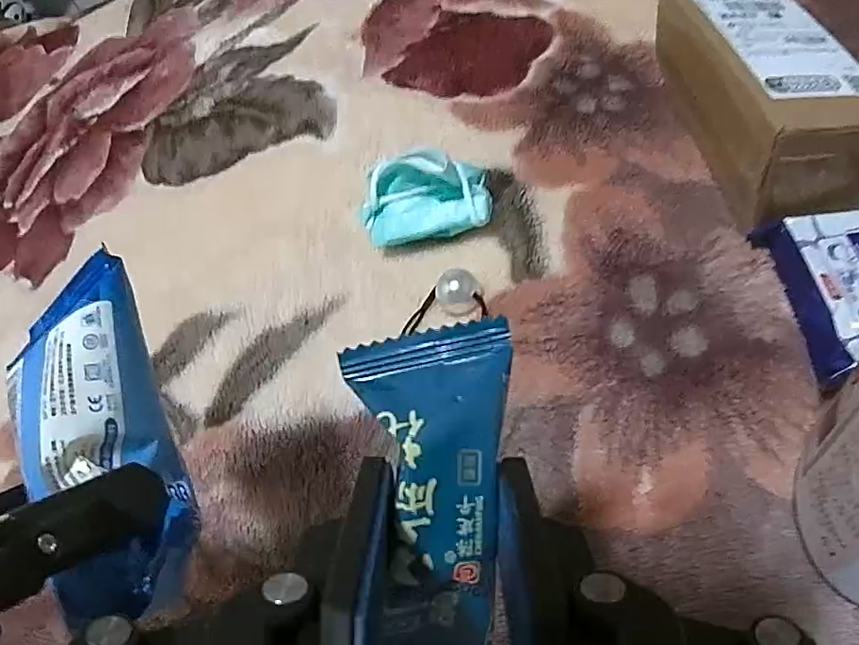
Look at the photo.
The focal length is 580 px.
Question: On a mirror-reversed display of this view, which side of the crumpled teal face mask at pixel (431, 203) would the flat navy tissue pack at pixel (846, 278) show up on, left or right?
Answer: left

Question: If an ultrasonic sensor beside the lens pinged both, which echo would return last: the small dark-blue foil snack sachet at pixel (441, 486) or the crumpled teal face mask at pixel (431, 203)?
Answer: the crumpled teal face mask

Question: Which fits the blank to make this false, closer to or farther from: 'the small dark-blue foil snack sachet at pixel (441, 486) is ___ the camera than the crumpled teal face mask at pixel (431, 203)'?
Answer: farther from

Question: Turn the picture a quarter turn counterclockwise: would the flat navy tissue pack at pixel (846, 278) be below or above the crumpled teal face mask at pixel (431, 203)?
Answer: above

